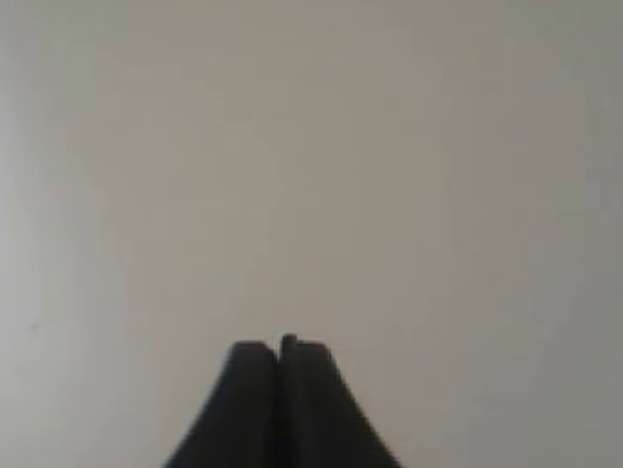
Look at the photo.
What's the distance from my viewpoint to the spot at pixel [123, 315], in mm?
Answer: roughly 274 mm
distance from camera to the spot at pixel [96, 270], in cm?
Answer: roughly 28.7 cm
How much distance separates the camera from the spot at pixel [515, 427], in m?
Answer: roughly 0.241 m
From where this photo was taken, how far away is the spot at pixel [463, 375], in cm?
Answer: roughly 25.3 cm
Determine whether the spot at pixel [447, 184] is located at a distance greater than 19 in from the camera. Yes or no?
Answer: no
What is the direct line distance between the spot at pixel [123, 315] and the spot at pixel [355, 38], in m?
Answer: roughly 0.162 m
